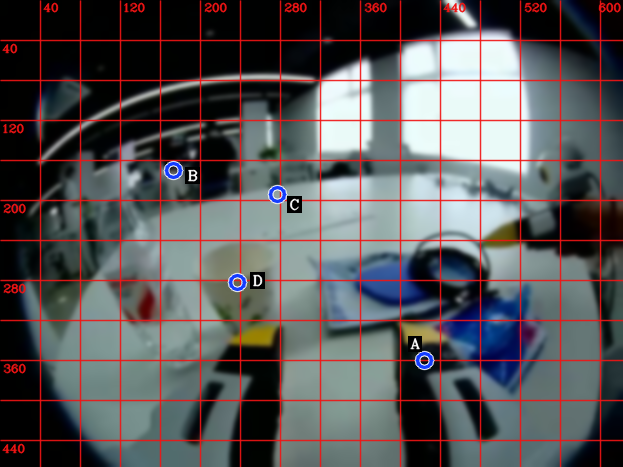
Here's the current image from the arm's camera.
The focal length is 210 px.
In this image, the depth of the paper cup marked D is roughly 13 cm.
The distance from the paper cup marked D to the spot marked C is 70 cm.
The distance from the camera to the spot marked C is 79 cm.
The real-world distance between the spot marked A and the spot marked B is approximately 278 cm.
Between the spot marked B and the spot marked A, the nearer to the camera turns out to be the spot marked A.
